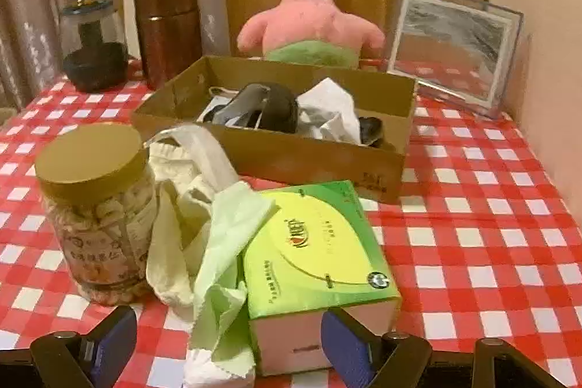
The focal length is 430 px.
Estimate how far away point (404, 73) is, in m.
0.634
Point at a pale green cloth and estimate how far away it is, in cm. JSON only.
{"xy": [230, 251], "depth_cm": 30.3}
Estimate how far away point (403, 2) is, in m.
0.603
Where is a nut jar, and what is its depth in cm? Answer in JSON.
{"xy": [100, 210], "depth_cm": 31.9}
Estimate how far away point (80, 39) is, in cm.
70.1
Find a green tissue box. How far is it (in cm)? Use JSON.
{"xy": [317, 251], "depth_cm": 28.7}
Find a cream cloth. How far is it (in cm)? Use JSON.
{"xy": [181, 216], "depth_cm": 40.4}
